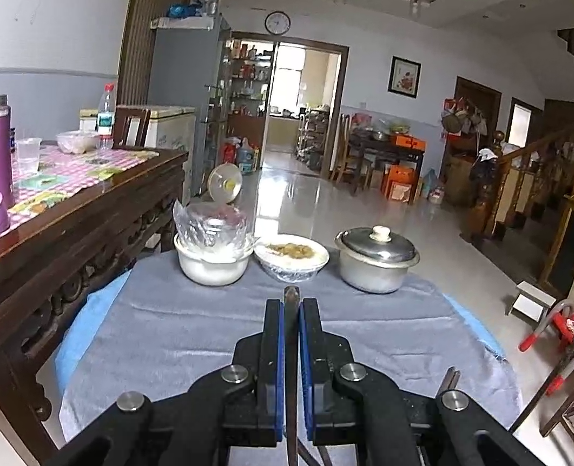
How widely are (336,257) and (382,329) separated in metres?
0.328

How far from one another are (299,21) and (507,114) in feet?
12.288

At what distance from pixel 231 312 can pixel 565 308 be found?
183.8 centimetres

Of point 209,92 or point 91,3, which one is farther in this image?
point 209,92

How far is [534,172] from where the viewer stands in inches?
111.32

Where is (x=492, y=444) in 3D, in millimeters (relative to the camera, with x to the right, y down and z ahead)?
(45, 47, 51)

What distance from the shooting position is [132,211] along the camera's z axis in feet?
2.450

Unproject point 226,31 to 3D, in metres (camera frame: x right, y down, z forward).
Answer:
(-0.624, -2.090, 2.951)

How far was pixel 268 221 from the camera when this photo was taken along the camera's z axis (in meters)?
2.876

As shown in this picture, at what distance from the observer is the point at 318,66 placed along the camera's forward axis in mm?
4519

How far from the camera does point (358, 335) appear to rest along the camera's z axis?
2.021 ft

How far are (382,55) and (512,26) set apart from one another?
2.138 metres

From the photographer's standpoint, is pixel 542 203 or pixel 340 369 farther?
pixel 542 203

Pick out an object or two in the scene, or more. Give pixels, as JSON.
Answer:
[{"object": "thin dark wooden chopstick", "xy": [292, 393]}]

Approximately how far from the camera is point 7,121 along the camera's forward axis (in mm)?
380

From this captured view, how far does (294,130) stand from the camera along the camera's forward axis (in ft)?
16.414

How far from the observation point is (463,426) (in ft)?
0.189

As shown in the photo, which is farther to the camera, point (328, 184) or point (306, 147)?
point (306, 147)
